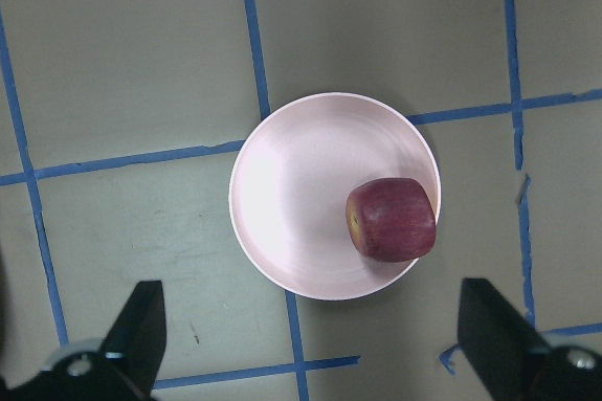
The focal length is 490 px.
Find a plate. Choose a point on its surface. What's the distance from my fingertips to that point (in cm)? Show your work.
Where the fingertips would meet: pixel (310, 293), depth ≈ 15.9 cm
Plate: pixel (288, 196), depth ≈ 47.9 cm
Forward = object depth - fingertip depth = 47.9 - 15.9 = 32.0 cm
Right of the fingertips ≈ 0.1 cm
Down from the fingertips ≈ -1.7 cm
Straight-line distance = √(forward² + right² + down²) = √(32.0² + 0.1² + (-1.7)²) = 32.0 cm
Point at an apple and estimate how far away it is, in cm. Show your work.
Pixel: (391, 220)
Edges: (347, 220), (435, 220)
Size in pixels = 435 - 347 = 88 px
True size ≈ 7.9 cm
Distance = focal length × true size / size in pixels = 490 × 7.9 / 88 = 44.0 cm
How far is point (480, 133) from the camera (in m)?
0.473
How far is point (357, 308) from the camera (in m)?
0.500
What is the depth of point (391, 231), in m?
0.408
